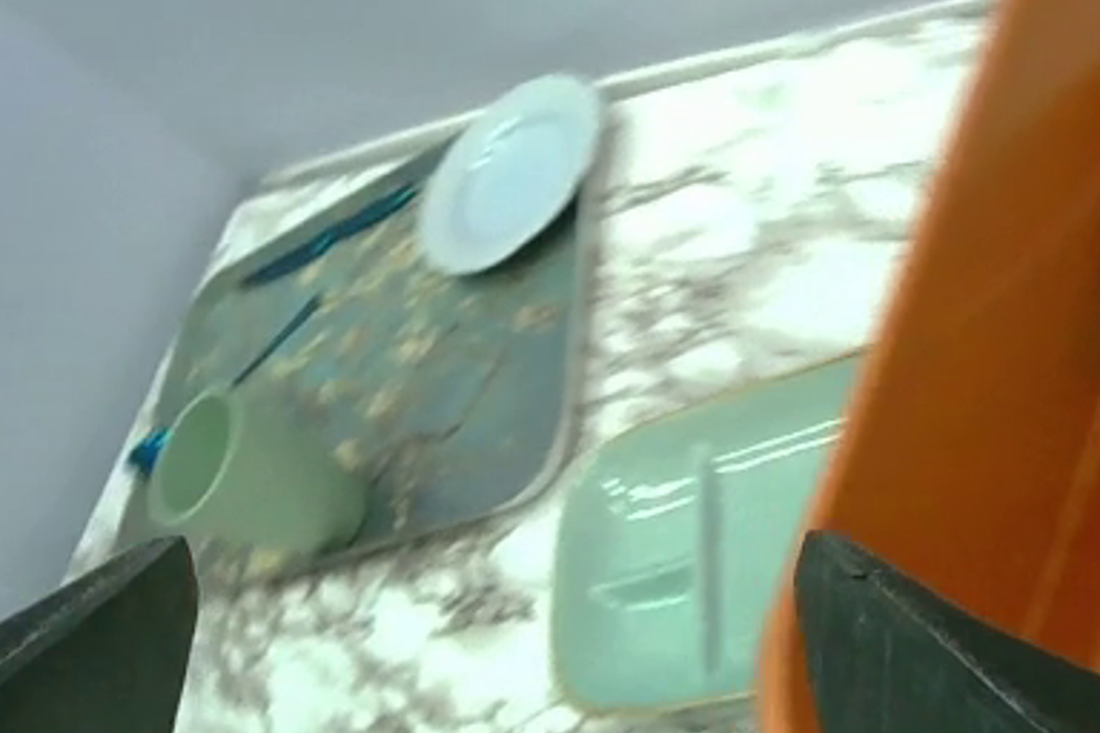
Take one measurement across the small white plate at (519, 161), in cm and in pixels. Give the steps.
True size ≈ 15.0 cm
Opposite edges: (425, 259), (595, 89)
Size in the image = sqrt((595 - 425)^2 + (259 - 89)^2) = 240 px
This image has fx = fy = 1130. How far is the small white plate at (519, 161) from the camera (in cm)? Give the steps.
Distance from the camera = focal length * true size / size in the image = 1130 * 15.0 / 240 = 70.6 cm
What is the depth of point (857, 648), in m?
0.119
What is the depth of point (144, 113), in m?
1.017
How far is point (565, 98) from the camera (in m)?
0.700
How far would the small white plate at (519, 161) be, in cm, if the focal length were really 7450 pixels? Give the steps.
Distance from the camera = focal length * true size / size in the image = 7450 * 15.0 / 240 = 465.6 cm
